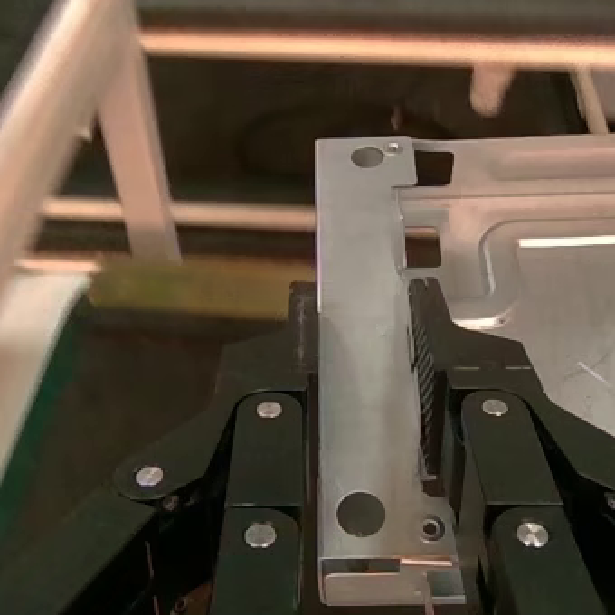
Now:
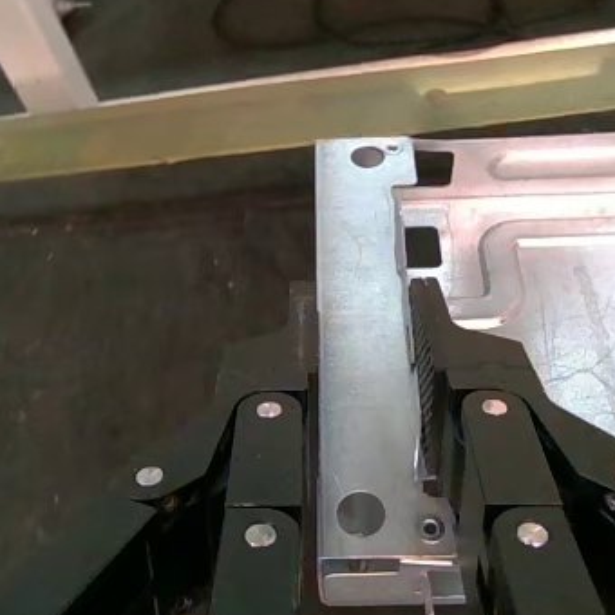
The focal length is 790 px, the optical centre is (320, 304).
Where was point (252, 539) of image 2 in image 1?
on the gripper
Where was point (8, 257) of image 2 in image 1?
[131, 360]
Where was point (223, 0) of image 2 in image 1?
[245, 131]
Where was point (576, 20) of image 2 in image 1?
hidden
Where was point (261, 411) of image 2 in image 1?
on the gripper
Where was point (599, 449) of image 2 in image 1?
on the gripper
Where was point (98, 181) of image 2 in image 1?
[196, 318]
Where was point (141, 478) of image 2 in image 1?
on the gripper
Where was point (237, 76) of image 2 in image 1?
[248, 199]
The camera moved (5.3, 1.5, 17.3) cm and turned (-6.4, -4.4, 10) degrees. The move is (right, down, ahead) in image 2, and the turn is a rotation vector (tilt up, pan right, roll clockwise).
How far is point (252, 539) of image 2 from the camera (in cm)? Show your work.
In image 1: it moves with the camera, so can't triangulate
Depth ~ 9.4 cm
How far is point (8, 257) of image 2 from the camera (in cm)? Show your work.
In image 1: (131, 360)
Lens distortion: small
Without the rotation = (131, 360) rotated by (6.4, 4.4, -10) degrees = (199, 298)
Disparity in x = 199 - 8 = 191 px
Pixels from centre = 199 - 320 = -121 px
Depth = (focal length * move right - pixels from centre * move ahead) / disparity = (790 * 5.3 - (-121) * 17.3) / 191 = (4187 - (-2093.3)) / 191 = 6280.3 / 191 = 32.9 cm
